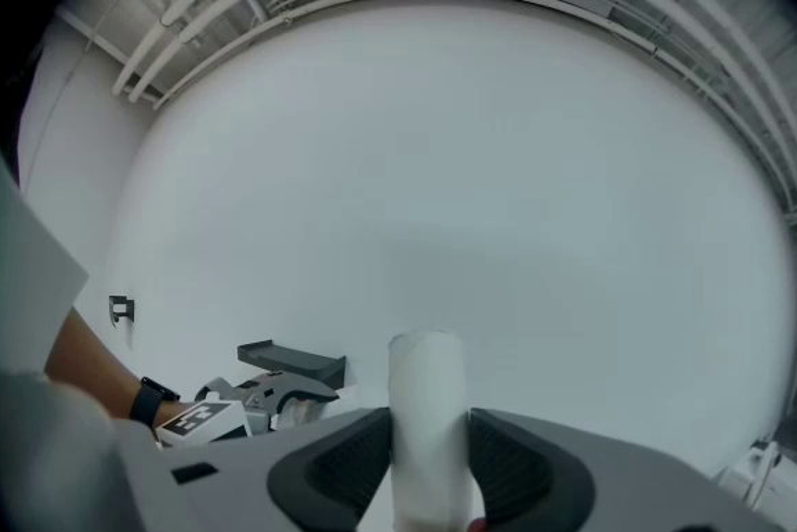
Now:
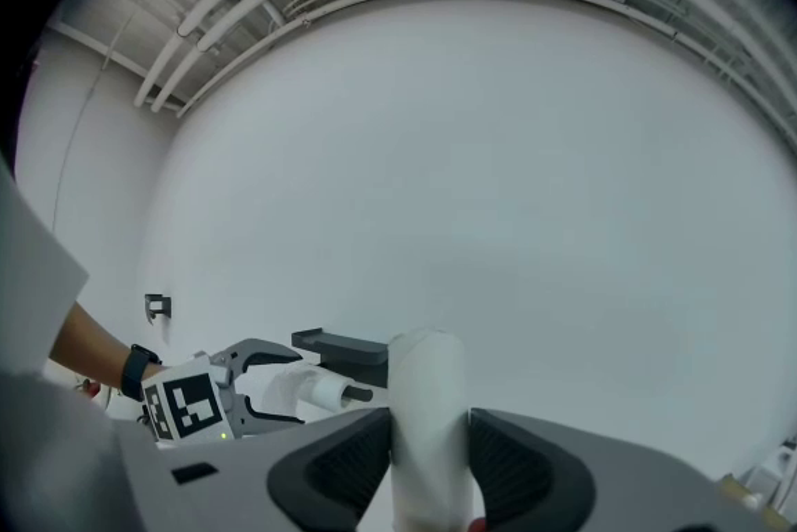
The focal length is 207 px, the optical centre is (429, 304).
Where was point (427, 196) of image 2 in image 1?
[378, 206]
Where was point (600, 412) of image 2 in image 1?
hidden
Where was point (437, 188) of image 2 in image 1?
[388, 197]
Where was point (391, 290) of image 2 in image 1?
[339, 304]
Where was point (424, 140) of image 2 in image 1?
[380, 146]
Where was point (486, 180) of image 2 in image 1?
[440, 189]
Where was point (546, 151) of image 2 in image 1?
[505, 160]
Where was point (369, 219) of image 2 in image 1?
[319, 228]
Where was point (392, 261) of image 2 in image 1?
[341, 273]
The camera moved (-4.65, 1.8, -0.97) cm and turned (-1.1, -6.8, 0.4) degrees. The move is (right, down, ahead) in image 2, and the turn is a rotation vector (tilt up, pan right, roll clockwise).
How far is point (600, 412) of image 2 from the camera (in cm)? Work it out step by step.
Same point in image 1: hidden, so can't triangulate
Estimated depth ≈ 30.5 cm
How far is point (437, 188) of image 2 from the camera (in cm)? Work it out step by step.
Same point in image 1: (388, 197)
Lens distortion: too large to triangulate
Estimated depth ≈ 35.0 cm
